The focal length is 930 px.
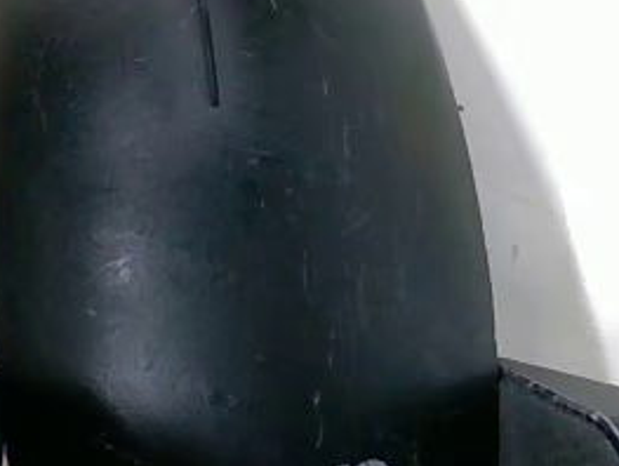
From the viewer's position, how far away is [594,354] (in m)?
0.13

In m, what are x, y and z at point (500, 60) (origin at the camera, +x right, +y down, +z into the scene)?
(0.027, -0.025, 0.147)

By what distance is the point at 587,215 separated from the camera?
0.457 feet

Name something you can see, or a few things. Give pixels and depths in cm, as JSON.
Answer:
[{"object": "mouse cover", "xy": [236, 278], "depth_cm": 8.9}]

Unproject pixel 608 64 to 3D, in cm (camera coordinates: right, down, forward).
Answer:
(4.3, -2.4, 14.8)

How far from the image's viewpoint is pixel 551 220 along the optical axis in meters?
0.14

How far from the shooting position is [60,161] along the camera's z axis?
9.6 centimetres

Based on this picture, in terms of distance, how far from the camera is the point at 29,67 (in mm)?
103

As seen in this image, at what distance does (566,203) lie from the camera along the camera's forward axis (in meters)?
0.14

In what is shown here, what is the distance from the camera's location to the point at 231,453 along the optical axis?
0.273 feet

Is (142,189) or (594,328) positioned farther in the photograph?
(594,328)

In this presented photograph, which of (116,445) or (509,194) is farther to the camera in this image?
(509,194)

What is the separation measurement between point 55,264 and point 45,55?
0.03 meters

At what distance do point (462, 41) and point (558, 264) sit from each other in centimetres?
3.7

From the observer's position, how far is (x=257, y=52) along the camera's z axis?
100 millimetres

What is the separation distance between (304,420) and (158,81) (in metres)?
0.04

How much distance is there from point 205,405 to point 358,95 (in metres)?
0.04
